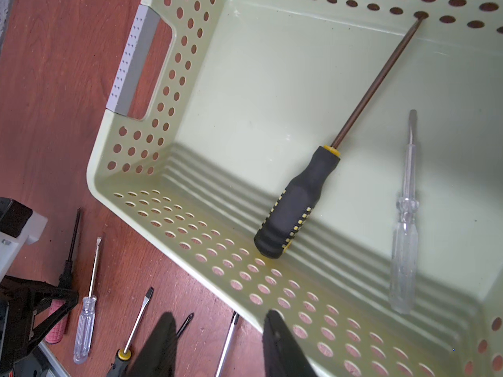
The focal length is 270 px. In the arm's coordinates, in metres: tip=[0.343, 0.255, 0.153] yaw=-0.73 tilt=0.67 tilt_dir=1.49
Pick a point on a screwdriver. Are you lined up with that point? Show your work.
Screwdriver: at (296, 203)
Where the gripper would land, going straight down: (297, 252)
Offset right in the picture ≈ 0.004 m
Offset up in the picture ≈ 0.039 m
Picture right, in the arm's axes = (cos(yaw), sin(yaw)) = (cos(-0.73), sin(-0.73)) = (0.745, -0.667)
Picture up, in the arm's axes = (-sin(yaw), cos(yaw)) = (0.667, 0.745)
Move = offset right * picture right + offset up * picture up = 0.004 * (0.745, -0.667) + 0.039 * (0.667, 0.745) = (0.029, 0.026) m
Target = tip + move = (0.343, 0.255) + (0.029, 0.026) = (0.372, 0.281) m
Distance to move = sqrt(0.029^2 + 0.026^2) = 0.039 m
Lined up (within 0.02 m)? 0.039 >= 0.02, so no
